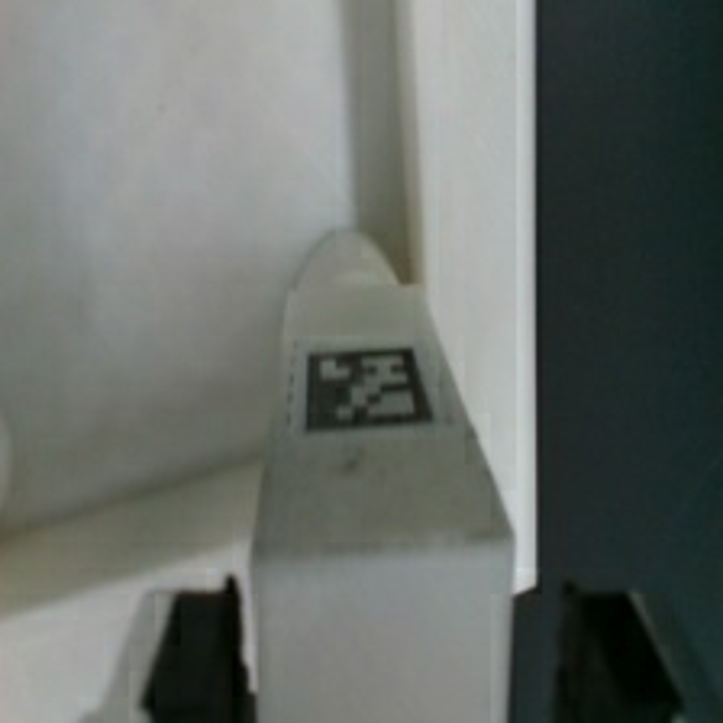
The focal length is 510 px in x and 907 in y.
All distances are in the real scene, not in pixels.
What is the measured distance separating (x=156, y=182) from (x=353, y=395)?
8.1cm

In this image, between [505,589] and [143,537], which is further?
[143,537]

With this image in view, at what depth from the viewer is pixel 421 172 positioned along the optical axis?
11.8 cm

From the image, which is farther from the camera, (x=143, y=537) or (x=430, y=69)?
(x=143, y=537)

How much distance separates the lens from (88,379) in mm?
146

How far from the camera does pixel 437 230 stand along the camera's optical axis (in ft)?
0.40

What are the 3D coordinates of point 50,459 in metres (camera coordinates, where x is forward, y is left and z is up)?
(0.149, 0.092, -0.017)

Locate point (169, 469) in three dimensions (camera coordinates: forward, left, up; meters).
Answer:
(0.154, 0.060, -0.019)

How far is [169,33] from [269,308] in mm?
48

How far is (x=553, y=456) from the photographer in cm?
17.0

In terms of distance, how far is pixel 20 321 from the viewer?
14.1 cm

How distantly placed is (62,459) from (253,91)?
8.3 cm

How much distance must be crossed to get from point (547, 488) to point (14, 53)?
6.68 inches

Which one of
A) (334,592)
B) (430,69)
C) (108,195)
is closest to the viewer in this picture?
(334,592)

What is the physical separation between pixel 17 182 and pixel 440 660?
0.13 meters

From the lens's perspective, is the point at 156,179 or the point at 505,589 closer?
the point at 505,589

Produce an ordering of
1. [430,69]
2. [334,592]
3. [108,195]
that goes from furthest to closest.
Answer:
[108,195] > [430,69] > [334,592]

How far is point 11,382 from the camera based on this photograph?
0.472ft

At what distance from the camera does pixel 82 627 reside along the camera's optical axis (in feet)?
0.43

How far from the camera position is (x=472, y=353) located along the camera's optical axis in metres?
0.13

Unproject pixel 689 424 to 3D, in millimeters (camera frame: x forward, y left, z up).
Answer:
(173, -109, -13)

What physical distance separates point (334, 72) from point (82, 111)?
0.07 m

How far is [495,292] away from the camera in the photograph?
12.6cm
